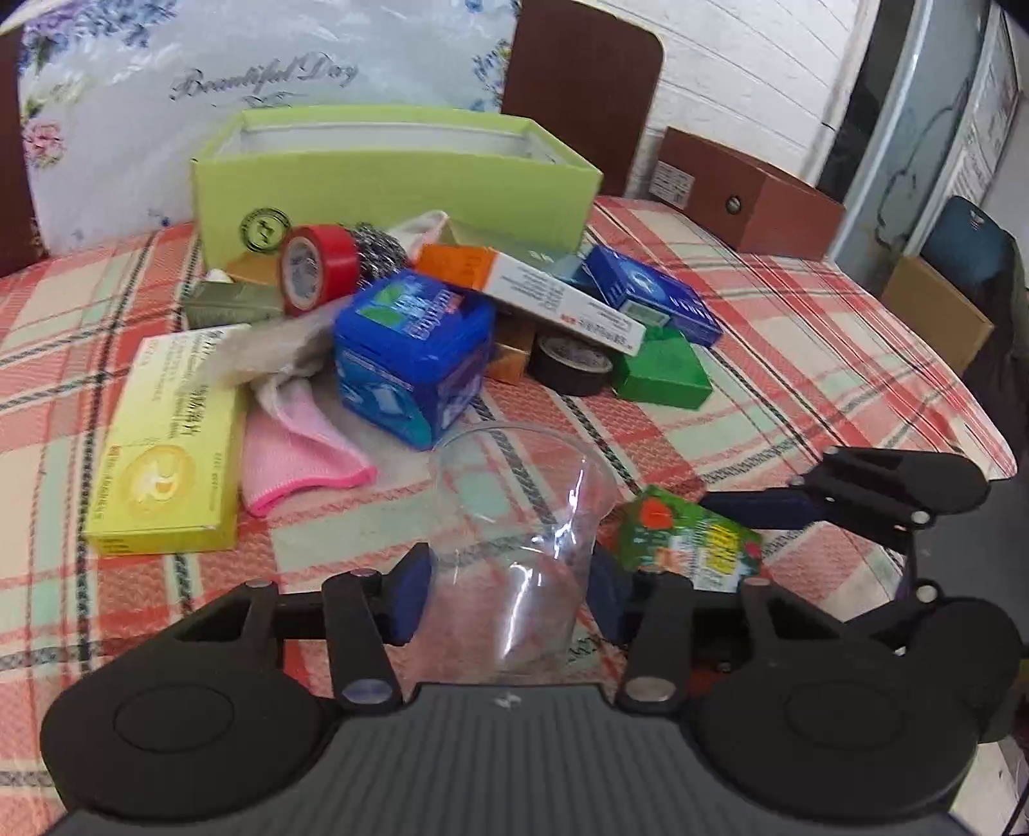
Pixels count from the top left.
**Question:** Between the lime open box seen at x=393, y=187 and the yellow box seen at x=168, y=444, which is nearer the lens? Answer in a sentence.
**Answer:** When the yellow box seen at x=168, y=444 and the lime open box seen at x=393, y=187 are compared by distance to the camera, the closer is the yellow box.

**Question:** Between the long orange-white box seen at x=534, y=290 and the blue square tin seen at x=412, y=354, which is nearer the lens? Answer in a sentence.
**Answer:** When the blue square tin seen at x=412, y=354 and the long orange-white box seen at x=534, y=290 are compared by distance to the camera, the closer is the blue square tin.

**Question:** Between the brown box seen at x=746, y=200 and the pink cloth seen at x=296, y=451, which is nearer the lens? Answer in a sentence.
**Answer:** When the pink cloth seen at x=296, y=451 and the brown box seen at x=746, y=200 are compared by distance to the camera, the closer is the pink cloth.

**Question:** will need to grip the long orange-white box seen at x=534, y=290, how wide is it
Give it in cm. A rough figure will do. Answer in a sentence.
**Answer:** For the long orange-white box seen at x=534, y=290, the width is 2 cm.

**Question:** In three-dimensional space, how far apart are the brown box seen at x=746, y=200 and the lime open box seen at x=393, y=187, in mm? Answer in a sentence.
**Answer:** The 3D distance between the brown box seen at x=746, y=200 and the lime open box seen at x=393, y=187 comes to 430 mm.

